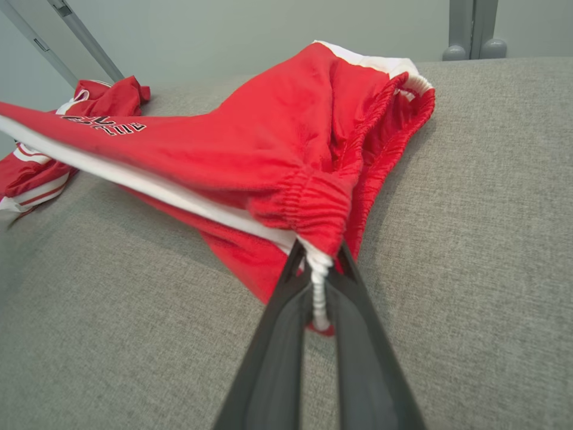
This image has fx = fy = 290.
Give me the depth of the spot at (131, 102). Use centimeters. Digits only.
36.0
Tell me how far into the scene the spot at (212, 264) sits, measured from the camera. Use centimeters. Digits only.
18.2
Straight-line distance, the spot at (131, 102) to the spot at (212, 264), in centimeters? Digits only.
28.0
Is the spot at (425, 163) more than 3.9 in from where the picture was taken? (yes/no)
Yes
